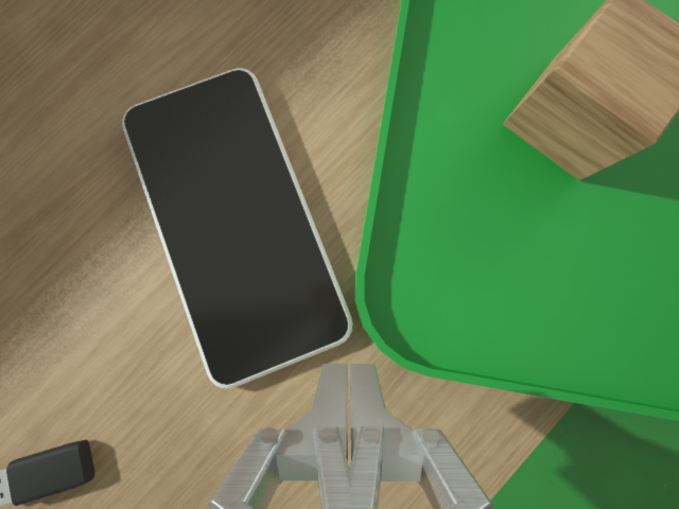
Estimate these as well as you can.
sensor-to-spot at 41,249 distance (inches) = 7
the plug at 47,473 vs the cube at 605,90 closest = cube
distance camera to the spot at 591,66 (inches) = 5
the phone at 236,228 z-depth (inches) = 7
